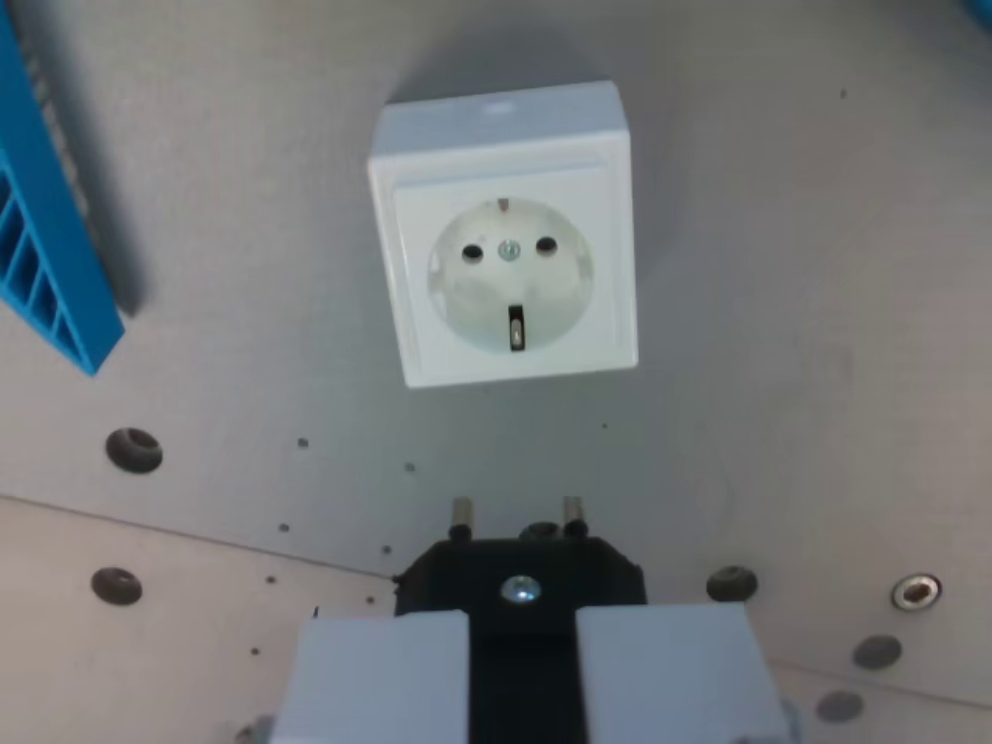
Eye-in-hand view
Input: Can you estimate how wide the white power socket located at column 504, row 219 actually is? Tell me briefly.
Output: About 5.9 cm, judging by the image.
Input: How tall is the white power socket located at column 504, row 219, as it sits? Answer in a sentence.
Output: It's 5.2 cm tall.
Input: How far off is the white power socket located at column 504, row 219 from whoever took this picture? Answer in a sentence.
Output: The white power socket located at column 504, row 219 sits about 23.2 cm away.
